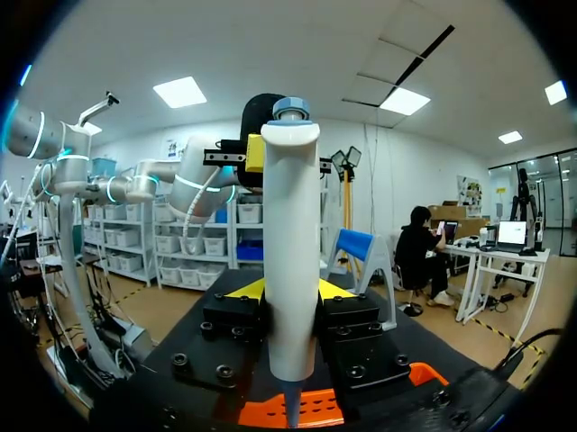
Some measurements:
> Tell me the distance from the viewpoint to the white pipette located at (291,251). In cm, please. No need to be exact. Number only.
6
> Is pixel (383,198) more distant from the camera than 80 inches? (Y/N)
Y
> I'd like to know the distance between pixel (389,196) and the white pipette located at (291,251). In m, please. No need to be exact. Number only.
3.25
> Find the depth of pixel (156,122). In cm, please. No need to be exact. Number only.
245
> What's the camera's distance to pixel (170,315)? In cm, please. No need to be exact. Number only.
149
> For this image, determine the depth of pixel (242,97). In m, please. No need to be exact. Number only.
2.20
